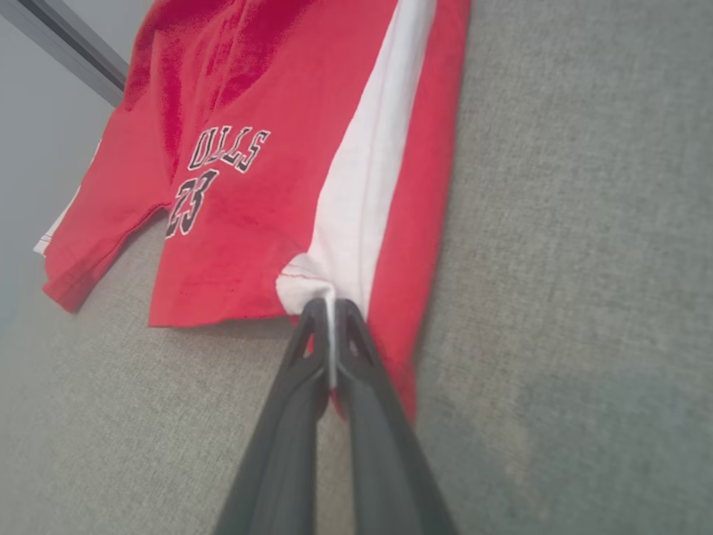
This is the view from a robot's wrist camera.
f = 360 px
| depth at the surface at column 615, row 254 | 11 cm |
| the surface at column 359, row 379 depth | 7 cm |
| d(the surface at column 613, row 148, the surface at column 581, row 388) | 8 cm |
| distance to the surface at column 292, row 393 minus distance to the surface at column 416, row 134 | -6 cm |
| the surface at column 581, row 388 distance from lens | 10 cm |
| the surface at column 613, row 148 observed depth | 12 cm |
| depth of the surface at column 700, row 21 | 13 cm |
